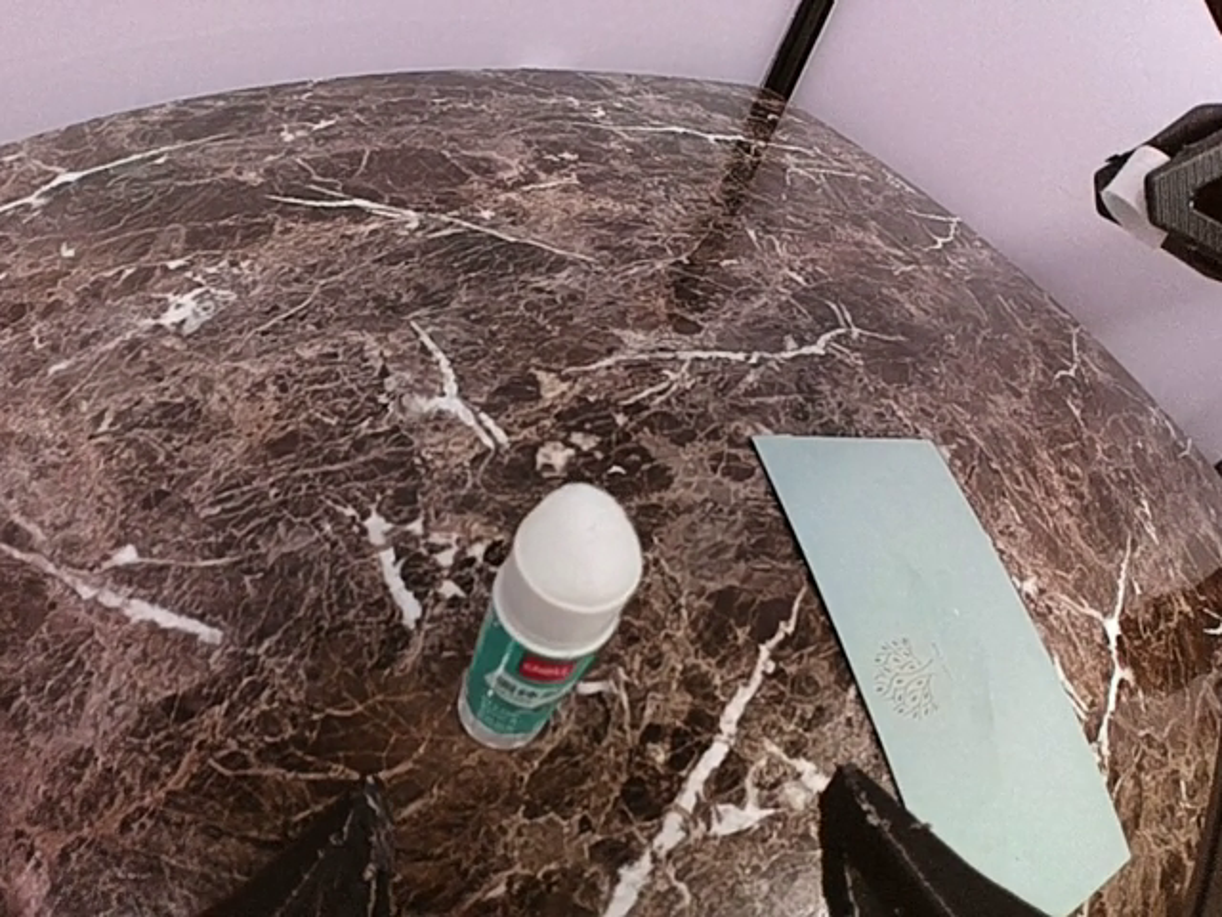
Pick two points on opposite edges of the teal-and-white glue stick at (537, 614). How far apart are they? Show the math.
Actual size ~ 2.1 cm
Opposite edges: (492, 592), (600, 646)
Size in pixels = sqrt((600 - 492)**2 + (646 - 592)**2) = 121 px
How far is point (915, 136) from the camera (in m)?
0.664
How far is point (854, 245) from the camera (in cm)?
43.4
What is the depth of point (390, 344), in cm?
23.9
